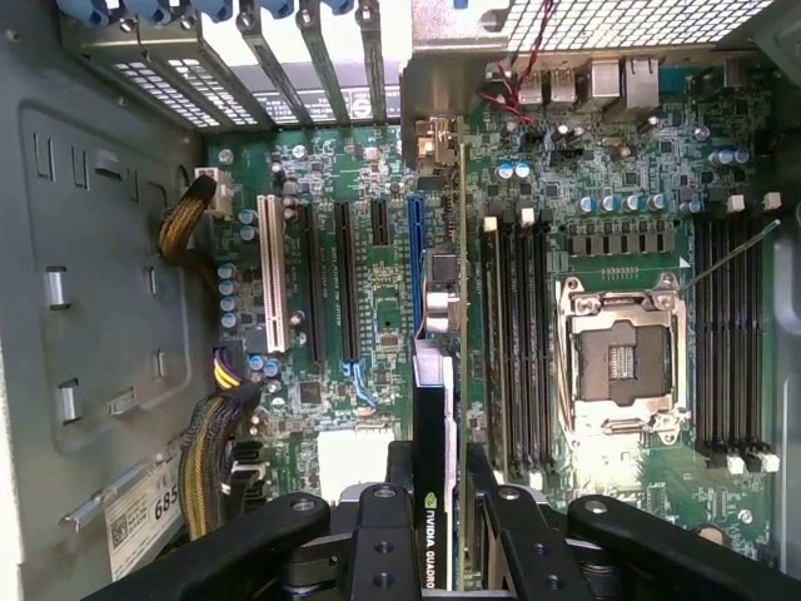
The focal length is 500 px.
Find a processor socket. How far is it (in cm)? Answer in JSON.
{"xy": [621, 363], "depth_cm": 28.6}
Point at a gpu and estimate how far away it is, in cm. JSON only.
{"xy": [436, 376], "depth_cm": 14.4}
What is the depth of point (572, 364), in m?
0.285
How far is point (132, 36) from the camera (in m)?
0.166
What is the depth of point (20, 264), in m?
0.147
